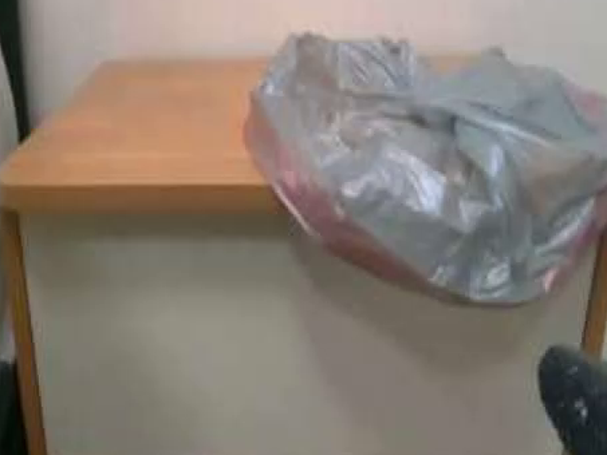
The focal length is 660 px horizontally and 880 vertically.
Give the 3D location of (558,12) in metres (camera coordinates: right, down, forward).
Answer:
(0.262, -0.165, 0.735)

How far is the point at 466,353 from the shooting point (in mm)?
461

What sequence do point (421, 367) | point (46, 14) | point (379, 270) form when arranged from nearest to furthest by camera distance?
point (379, 270)
point (421, 367)
point (46, 14)

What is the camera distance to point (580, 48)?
74.6 cm

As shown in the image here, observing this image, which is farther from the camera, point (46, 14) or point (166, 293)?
point (46, 14)

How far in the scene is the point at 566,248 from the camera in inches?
15.60

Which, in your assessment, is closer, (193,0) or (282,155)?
(282,155)

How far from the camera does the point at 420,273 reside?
37.5cm

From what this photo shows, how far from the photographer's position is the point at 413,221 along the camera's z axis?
37.6 cm

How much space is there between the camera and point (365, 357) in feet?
1.501

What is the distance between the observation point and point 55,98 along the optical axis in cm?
72.7

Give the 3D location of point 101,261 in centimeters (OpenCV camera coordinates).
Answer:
(-13.5, 1.7, 42.7)

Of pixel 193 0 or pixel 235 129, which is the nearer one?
pixel 235 129

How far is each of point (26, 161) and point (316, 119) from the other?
0.200 m

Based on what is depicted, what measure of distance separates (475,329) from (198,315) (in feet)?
0.613

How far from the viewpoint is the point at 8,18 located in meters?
0.682

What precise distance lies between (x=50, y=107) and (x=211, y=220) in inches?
15.45

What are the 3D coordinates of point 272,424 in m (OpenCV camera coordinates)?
(-0.022, 0.108, 0.467)

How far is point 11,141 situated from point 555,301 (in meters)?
0.496

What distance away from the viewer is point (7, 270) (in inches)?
16.73

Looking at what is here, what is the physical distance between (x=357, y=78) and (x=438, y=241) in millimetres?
190

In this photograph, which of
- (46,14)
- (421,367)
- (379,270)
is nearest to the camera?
(379,270)

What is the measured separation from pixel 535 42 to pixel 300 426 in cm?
44.5
